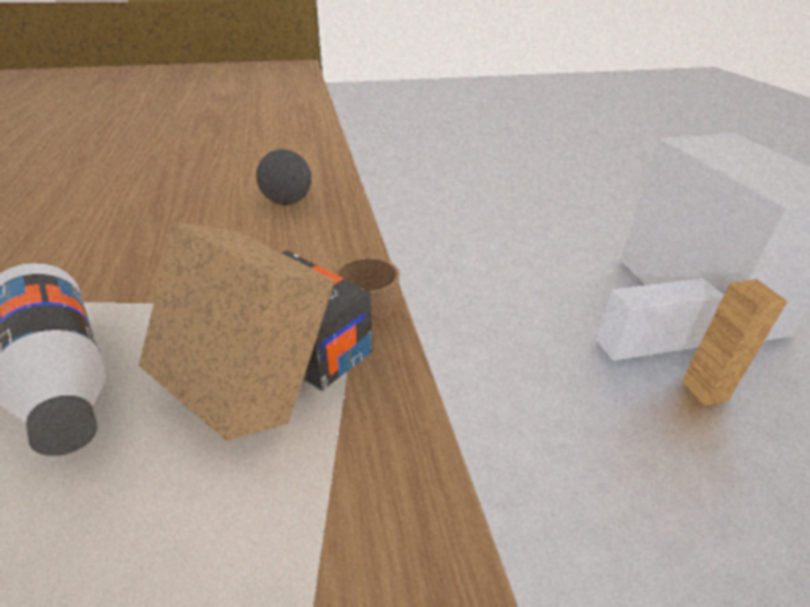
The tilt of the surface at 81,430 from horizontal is 90°.
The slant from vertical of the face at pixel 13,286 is 79°.
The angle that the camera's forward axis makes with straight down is 53°.
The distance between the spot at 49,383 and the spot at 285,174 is 29.3 centimetres.
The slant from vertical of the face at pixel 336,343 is 0°.
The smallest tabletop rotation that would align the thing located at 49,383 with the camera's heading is 36°.
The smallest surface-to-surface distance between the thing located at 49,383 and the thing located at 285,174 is 19.7 centimetres.
